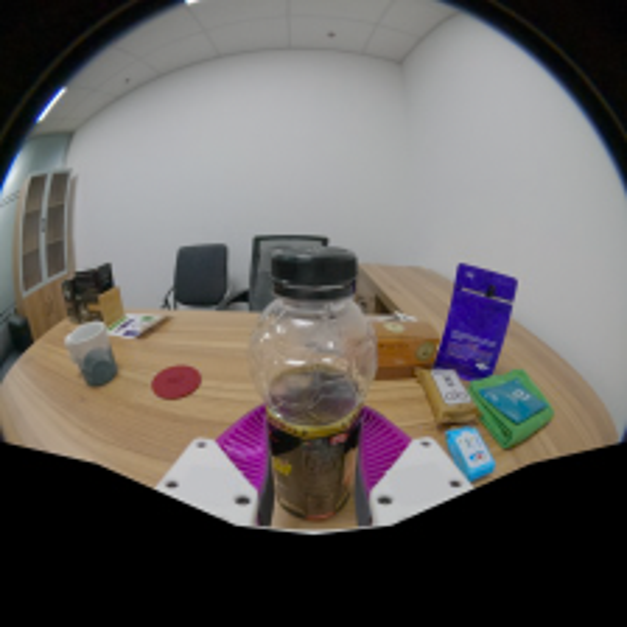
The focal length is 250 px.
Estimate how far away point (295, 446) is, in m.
0.10
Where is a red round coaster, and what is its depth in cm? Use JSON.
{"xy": [177, 379], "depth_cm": 35.1}
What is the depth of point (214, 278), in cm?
141.5
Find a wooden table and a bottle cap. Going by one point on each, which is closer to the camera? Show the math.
Wooden table: at (169, 407), depth ~ 28.9 cm
Bottle cap: at (281, 258), depth ~ 9.0 cm
Compare the depths: 9.0 < 28.9
Answer: bottle cap
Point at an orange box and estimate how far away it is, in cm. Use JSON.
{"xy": [401, 348], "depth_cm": 36.6}
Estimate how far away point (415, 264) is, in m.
1.58
